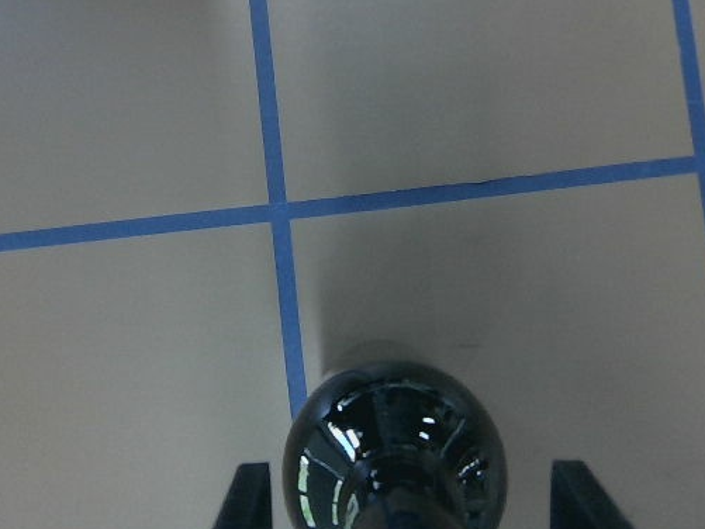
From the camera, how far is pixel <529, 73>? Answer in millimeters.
Estimated at 366 mm.
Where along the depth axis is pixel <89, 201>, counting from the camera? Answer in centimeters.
The depth is 36.6 cm.
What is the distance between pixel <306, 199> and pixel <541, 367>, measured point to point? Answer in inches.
They're about 6.3 in apart.
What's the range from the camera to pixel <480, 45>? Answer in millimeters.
Roughly 368 mm from the viewpoint.
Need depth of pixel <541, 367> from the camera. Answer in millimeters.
Estimated at 358 mm.
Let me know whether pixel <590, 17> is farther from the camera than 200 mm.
Yes.
